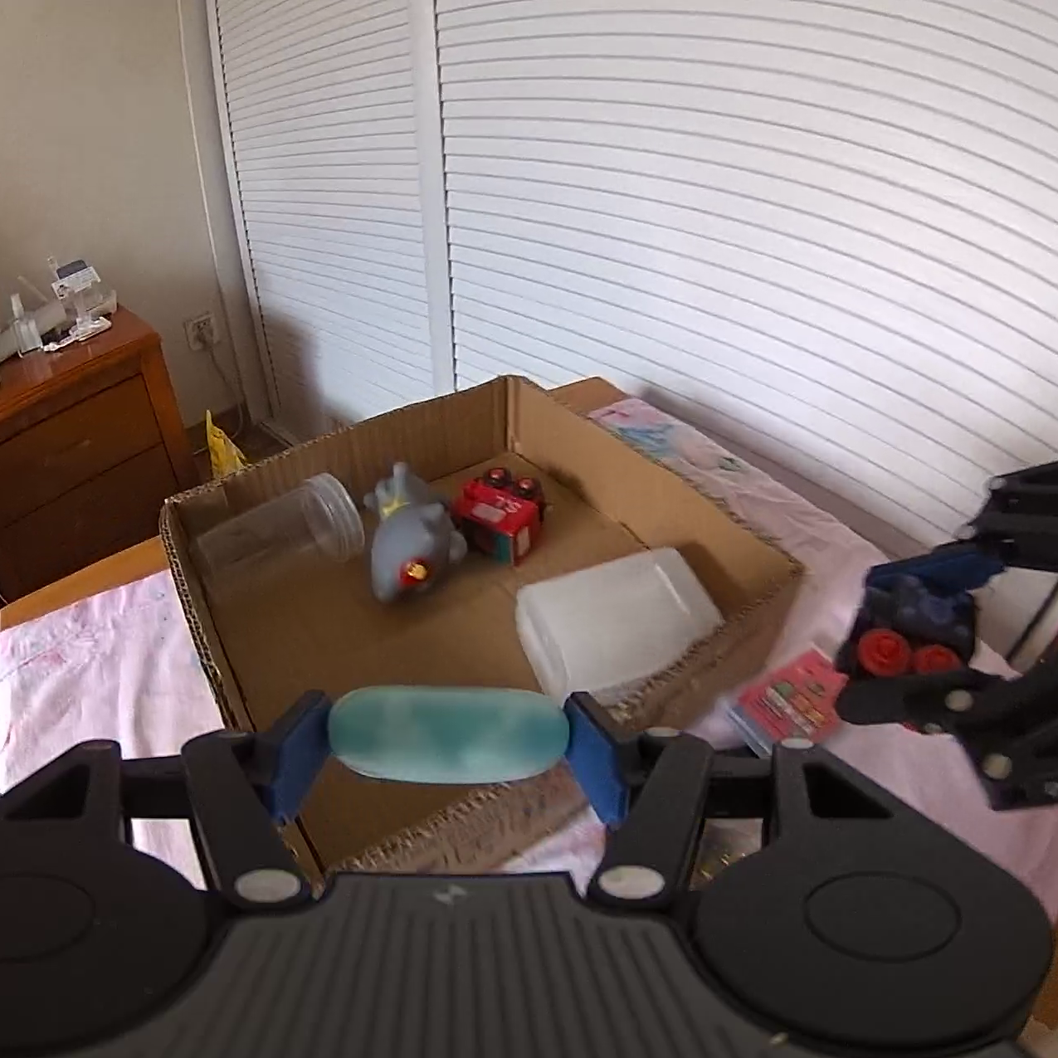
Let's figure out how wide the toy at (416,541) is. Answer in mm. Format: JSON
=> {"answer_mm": 51}
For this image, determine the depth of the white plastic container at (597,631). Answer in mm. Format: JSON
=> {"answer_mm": 266}
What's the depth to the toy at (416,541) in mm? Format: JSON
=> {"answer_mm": 313}
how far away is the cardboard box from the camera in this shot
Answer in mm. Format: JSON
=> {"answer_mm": 329}
